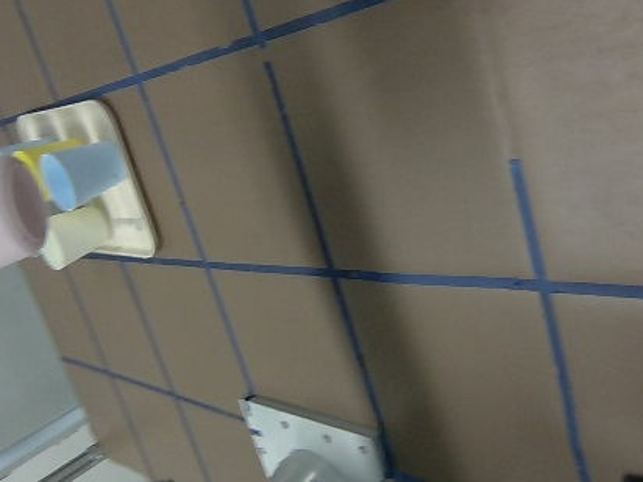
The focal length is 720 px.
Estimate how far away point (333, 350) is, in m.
0.785
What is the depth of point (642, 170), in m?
0.454
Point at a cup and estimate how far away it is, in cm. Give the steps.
Location: (78, 173)
Edges: (76, 147), (93, 198)
Size in the image = √((93 − 76)² + (198 − 147)²) = 54 px
Physical size ≈ 6.6 cm
Distance from the camera = focal length × physical size ÷ size in the image = 720 × 6.6 ÷ 54 = 88.0 cm
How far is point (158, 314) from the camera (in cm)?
106.9
